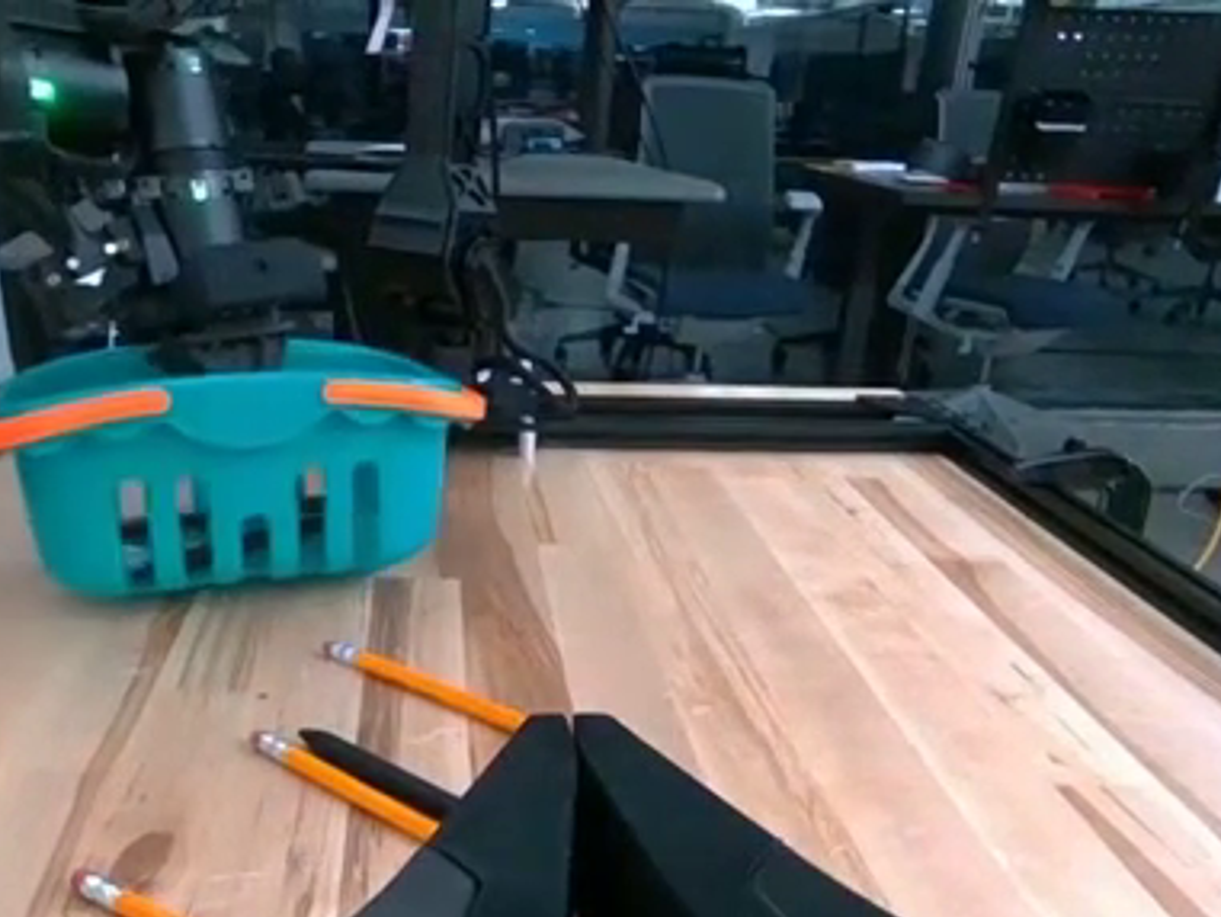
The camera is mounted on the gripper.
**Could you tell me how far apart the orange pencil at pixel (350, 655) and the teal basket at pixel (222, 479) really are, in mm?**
about 97 mm

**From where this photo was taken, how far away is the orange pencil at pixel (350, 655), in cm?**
about 46.5 cm

